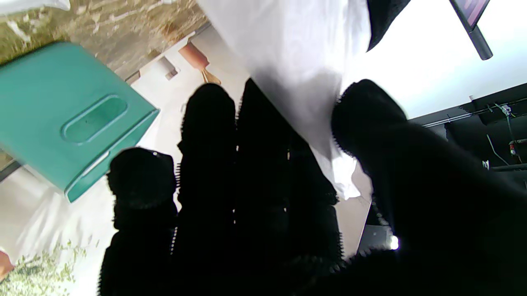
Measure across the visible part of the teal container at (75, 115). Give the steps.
True size ≈ 15.2 cm
Opposite edges: (22, 162), (102, 63)
Size in pixels = √((102 − 22)² + (162 − 63)²) = 127 px
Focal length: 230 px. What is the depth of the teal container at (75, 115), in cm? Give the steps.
Depth = focal length × true size ÷ size in pixels = 230 × 15.2 ÷ 127 = 27.5 cm
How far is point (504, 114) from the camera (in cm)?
200.4
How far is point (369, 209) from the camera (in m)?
1.13
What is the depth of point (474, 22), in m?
0.62
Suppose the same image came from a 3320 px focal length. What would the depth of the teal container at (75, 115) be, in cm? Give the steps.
Depth = focal length × true size ÷ size in pixels = 3320 × 15.2 ÷ 127 = 397.4 cm
